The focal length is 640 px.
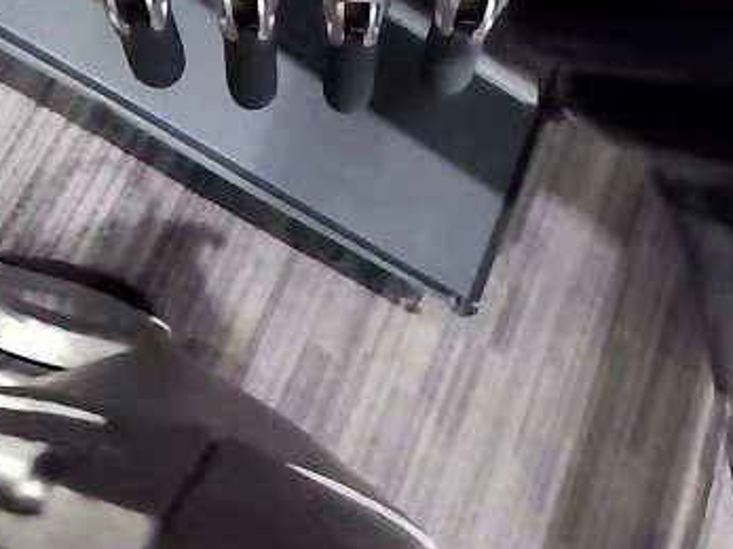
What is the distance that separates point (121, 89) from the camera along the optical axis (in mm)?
435

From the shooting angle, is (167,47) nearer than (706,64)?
No

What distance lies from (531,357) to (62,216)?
51.6cm

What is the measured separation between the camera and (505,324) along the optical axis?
739 mm

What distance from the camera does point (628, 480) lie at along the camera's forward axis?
2.608 feet

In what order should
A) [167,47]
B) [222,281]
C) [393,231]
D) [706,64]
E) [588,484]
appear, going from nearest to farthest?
[706,64] < [167,47] < [393,231] < [222,281] < [588,484]

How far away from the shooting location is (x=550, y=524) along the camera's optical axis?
0.742 metres

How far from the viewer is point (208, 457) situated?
180 millimetres

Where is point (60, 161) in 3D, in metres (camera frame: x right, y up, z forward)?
(-0.271, 0.100, 0.552)

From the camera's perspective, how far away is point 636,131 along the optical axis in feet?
0.271

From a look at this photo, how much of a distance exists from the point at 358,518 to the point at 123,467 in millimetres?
65

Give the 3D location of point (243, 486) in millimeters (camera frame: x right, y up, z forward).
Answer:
(-32, -55, 170)

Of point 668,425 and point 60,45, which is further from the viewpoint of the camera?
point 668,425

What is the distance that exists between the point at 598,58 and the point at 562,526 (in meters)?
0.763

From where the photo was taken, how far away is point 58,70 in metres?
0.420

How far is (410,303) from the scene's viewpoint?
690 mm

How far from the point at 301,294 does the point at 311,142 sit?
0.628 ft

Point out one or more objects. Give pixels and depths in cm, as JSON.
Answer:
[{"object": "grey board", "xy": [328, 176], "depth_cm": 49.7}]
